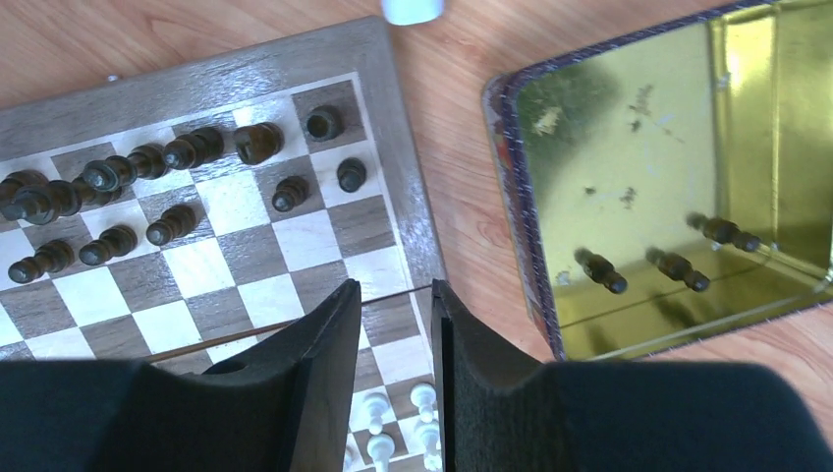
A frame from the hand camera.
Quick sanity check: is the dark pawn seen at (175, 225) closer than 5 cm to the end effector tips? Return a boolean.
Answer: False
